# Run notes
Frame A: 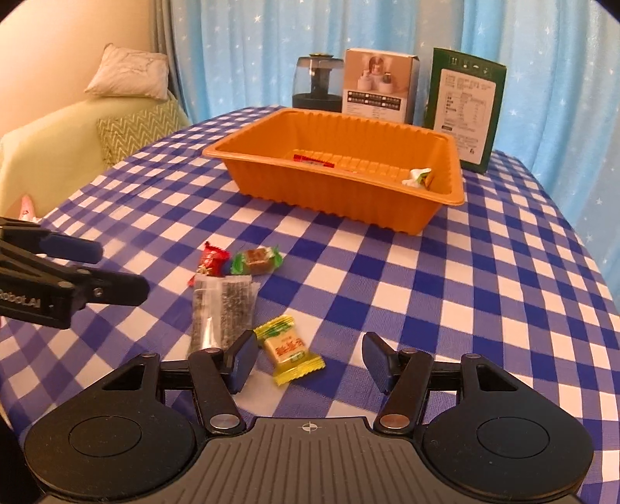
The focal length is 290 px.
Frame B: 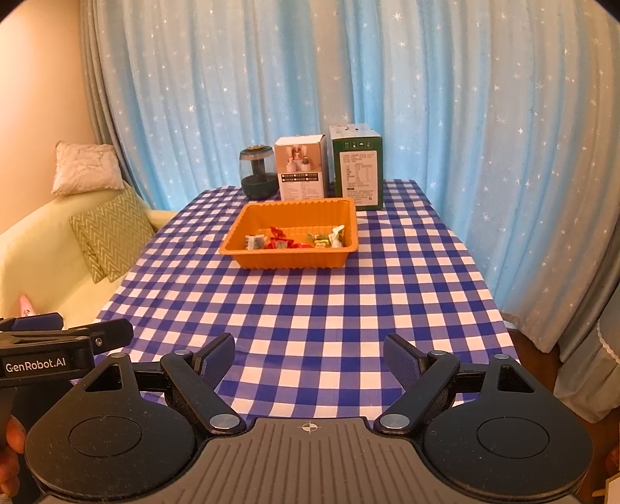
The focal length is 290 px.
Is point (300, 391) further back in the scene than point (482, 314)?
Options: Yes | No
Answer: No
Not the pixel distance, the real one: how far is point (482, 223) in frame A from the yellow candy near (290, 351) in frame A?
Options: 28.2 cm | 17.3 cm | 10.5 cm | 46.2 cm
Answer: 28.2 cm
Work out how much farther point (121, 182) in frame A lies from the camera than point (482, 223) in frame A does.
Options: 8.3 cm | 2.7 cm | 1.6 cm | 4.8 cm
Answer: 8.3 cm
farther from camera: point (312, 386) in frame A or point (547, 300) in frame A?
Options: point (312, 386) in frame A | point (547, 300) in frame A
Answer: point (547, 300) in frame A
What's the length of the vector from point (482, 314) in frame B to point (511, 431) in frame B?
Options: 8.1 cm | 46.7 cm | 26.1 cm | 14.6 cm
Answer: 46.7 cm
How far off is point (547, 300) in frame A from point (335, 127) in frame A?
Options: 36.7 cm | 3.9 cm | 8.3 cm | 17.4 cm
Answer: 36.7 cm
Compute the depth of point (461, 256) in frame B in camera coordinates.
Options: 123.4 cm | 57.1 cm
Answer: 57.1 cm
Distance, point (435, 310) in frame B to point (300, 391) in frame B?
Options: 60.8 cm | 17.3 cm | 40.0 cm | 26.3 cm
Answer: 26.3 cm
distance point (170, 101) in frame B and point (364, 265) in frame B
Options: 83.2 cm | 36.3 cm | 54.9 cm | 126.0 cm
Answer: 126.0 cm
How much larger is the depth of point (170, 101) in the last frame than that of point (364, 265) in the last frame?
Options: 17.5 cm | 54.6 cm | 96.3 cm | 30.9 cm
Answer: 54.6 cm
